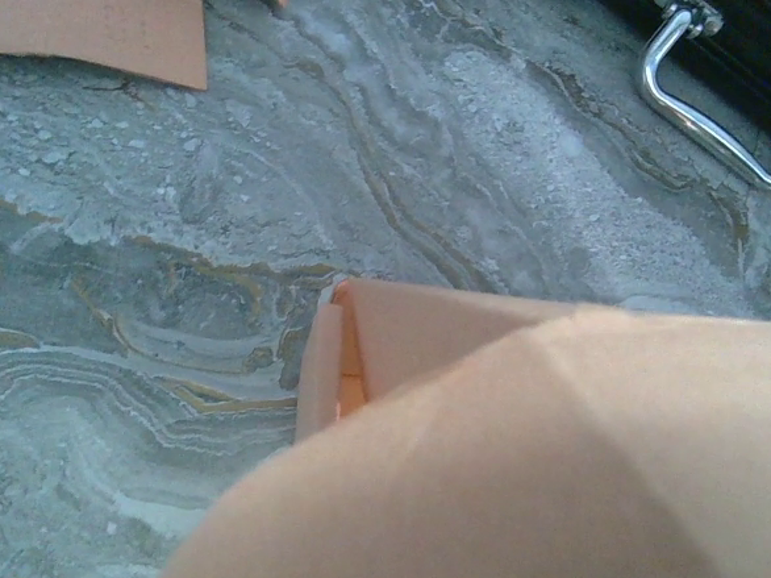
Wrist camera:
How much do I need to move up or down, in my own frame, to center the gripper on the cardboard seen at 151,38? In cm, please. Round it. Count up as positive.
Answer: 8
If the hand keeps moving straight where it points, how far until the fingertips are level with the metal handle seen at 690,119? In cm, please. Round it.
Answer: 19
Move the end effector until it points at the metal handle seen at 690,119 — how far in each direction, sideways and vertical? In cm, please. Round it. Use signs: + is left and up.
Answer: [-13, 5]
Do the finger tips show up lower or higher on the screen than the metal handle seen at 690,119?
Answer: lower
